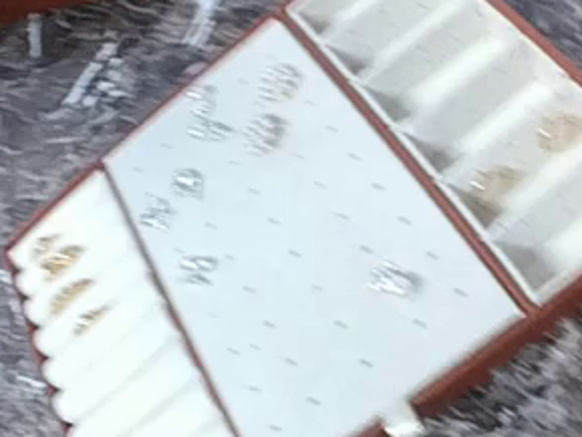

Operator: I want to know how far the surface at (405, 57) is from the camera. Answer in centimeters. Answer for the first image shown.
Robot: Its depth is about 22.7 cm.
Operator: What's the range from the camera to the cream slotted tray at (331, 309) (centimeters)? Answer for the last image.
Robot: Roughly 20.2 cm from the viewpoint.
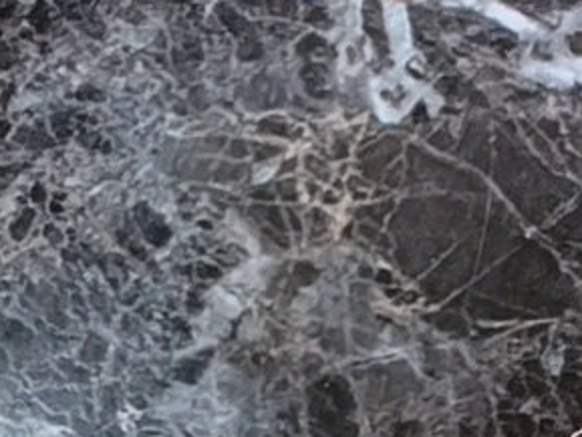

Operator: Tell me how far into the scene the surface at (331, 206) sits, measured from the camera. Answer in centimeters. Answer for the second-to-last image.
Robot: Roughly 21.5 cm.
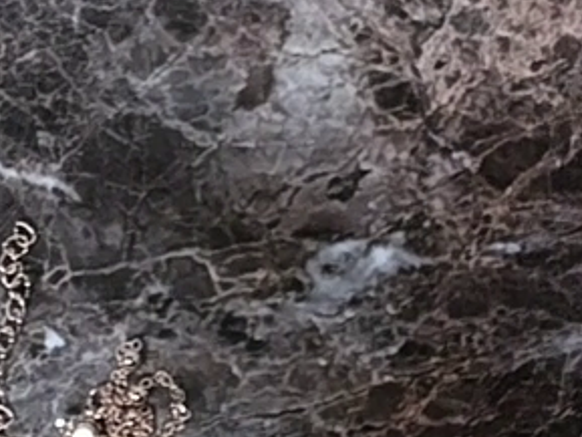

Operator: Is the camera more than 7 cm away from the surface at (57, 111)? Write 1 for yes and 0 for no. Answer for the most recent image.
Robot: 1
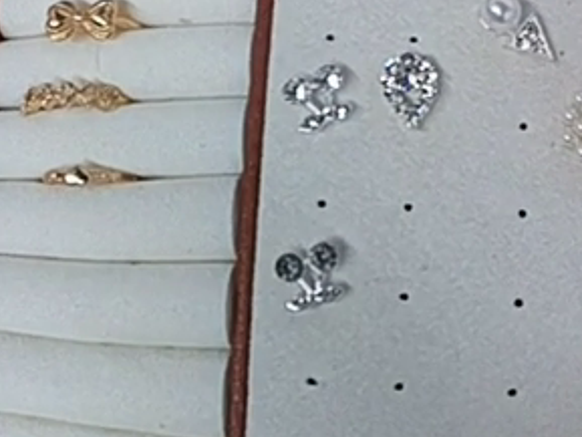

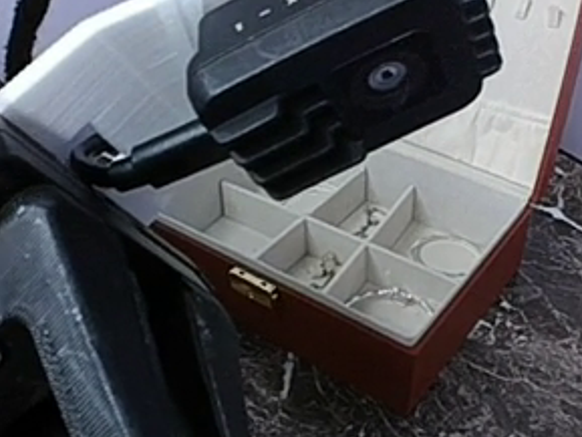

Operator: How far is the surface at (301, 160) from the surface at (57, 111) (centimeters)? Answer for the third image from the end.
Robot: I'd say 4.7 cm.
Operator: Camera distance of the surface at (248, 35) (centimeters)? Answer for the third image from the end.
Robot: Looks like 11.4 cm.
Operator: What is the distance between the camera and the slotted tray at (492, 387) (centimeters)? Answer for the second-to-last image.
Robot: The depth is 10.5 cm.
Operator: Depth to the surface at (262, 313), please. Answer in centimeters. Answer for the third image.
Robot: Maybe 11.1 cm.
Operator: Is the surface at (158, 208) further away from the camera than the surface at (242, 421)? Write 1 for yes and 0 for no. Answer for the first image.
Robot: 1
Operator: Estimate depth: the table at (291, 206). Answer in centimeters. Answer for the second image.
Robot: About 10.2 cm.
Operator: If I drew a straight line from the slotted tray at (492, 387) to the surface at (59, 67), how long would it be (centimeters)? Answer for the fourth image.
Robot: My estimate is 9.8 cm.
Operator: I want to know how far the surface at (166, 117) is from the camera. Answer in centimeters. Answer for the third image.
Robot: About 11.6 cm.
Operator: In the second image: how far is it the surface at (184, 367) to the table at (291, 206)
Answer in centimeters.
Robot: Close to 2.9 cm.
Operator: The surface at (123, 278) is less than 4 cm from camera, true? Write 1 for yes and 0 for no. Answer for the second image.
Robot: 0
